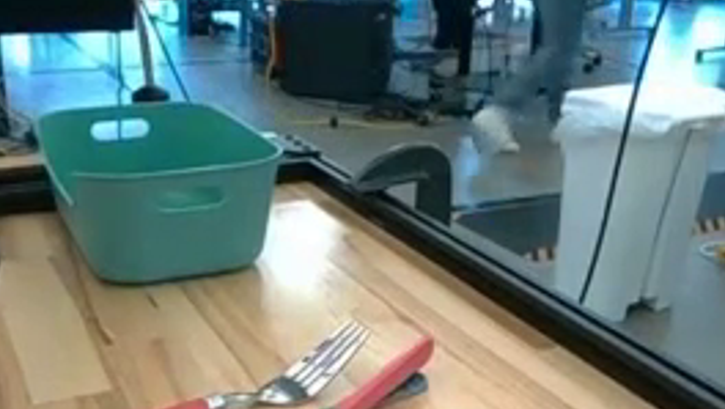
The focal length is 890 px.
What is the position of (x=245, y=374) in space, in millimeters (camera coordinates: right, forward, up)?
(-64, 473, -93)

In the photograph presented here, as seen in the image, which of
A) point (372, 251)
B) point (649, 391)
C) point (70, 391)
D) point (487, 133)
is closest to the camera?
point (70, 391)

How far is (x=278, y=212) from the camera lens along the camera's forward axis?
0.735 metres

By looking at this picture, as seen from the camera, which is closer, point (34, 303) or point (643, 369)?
point (643, 369)

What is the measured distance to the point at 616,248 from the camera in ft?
8.121

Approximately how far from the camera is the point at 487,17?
5459mm

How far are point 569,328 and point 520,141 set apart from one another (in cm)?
390.8

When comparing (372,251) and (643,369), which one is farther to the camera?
(372,251)

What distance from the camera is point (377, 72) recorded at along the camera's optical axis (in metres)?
4.854

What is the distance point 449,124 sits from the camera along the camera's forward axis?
468.6cm

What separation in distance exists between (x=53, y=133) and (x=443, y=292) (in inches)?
13.10

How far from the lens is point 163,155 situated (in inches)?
29.08

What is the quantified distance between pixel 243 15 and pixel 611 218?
3279 millimetres

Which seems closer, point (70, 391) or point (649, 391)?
point (70, 391)

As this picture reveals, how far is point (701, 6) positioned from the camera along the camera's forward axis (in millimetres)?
5582

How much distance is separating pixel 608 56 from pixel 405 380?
16.792 feet

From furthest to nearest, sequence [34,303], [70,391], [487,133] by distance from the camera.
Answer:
[487,133]
[34,303]
[70,391]

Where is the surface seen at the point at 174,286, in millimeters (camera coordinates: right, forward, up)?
(-125, 577, -55)

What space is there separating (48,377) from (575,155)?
2131 mm

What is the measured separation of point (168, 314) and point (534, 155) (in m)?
3.796

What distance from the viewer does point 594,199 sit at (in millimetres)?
2451

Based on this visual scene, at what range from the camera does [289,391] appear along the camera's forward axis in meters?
0.450

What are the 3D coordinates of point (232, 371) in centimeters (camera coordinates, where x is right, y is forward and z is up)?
(-7.1, 47.2, -9.1)
